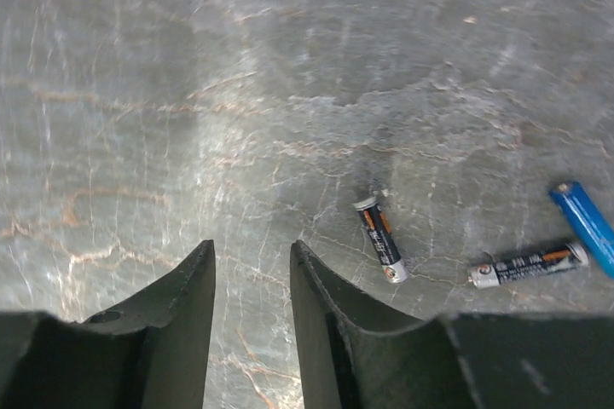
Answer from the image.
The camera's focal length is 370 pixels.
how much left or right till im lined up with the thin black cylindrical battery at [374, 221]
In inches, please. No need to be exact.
Right by 2 in
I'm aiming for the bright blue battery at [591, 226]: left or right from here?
Right
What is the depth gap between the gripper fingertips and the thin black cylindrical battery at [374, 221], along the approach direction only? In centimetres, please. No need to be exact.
2 cm
